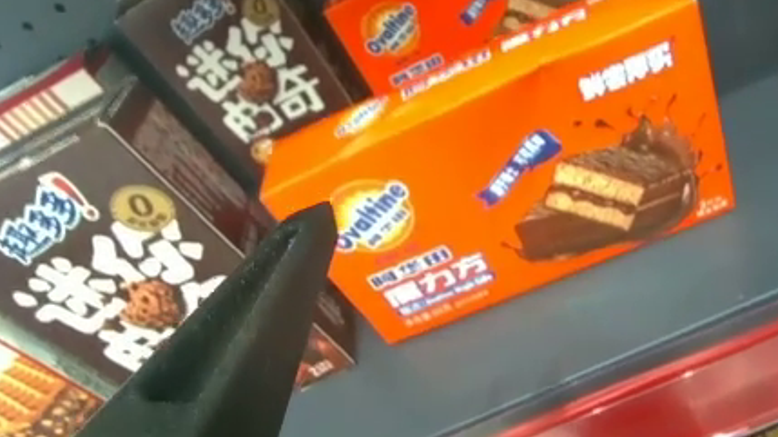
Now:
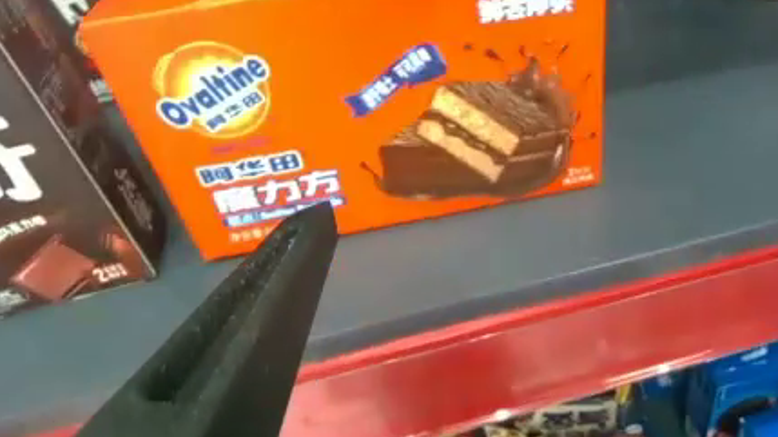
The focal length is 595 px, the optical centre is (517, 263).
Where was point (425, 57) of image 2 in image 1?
[539, 142]
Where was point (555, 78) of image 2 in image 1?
[669, 127]
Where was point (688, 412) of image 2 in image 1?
out of view
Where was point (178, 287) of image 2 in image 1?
[374, 370]
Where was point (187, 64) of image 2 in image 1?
[344, 202]
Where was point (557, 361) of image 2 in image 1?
[718, 402]
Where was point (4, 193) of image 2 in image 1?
hidden
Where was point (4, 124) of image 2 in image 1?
[226, 280]
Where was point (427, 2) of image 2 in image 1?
[531, 97]
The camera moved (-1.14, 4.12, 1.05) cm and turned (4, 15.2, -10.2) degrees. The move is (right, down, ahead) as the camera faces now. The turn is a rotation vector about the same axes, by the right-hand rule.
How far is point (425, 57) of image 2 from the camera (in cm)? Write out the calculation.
Match in image 1: (539, 142)
Lens distortion: small
Without the rotation = (539, 142) rotated by (-4, -15.2, 10.2) degrees = (398, 174)
Disparity in y = 174 - 57 = 117 px
Pixels from centre = 174 - 263 = -89 px
Depth = (focal length * move down - pixels from centre * move ahead) / disparity = (595 * 4.12 - (-89) * 1.05) / 117 = (2451.4 - (-93.45)) / 117 = 2544.85 / 117 = 21.8 cm
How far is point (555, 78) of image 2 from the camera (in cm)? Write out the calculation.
Match in image 1: (669, 127)
Lens distortion: small
Without the rotation = (669, 127) rotated by (-4, -15.2, 10.2) degrees = (525, 188)
Disparity in y = 188 - 78 = 110 px
Pixels from centre = 188 - 263 = -75 px
Depth = (focal length * move down - pixels from centre * move ahead) / disparity = (595 * 4.12 - (-75) * 1.05) / 110 = (2451.4 - (-78.75)) / 110 = 2530.15 / 110 = 23.0 cm
